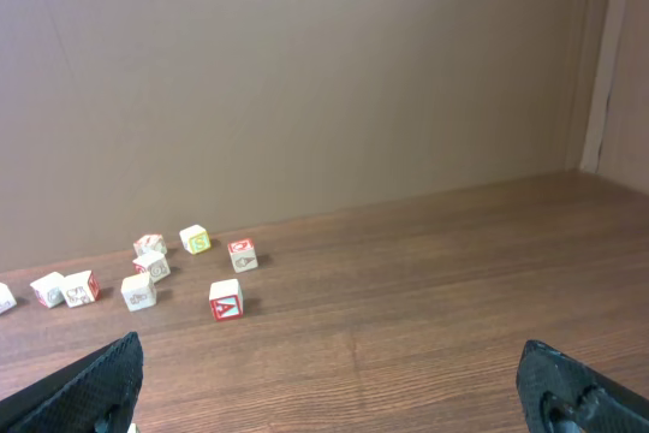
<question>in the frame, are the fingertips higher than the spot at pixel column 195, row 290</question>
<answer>No</answer>
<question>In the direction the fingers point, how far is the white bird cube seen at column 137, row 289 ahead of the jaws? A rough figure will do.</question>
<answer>30 centimeters</answer>
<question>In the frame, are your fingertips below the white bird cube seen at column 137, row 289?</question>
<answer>Yes</answer>
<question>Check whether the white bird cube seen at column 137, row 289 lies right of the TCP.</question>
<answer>No</answer>
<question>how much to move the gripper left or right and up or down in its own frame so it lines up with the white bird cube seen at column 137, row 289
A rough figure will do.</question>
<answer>Left by 22 centimeters, down by 19 centimeters</answer>
